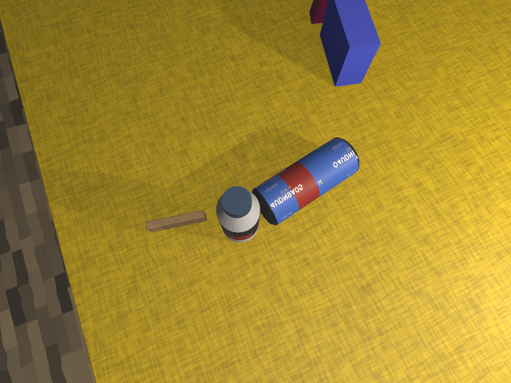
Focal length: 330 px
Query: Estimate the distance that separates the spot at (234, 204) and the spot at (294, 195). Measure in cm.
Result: 9
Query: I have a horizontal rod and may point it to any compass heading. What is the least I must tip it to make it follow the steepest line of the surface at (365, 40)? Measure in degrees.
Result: 0
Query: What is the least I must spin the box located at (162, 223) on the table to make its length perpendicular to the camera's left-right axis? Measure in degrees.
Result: 77
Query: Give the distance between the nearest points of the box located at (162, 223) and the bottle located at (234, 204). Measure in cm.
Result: 2
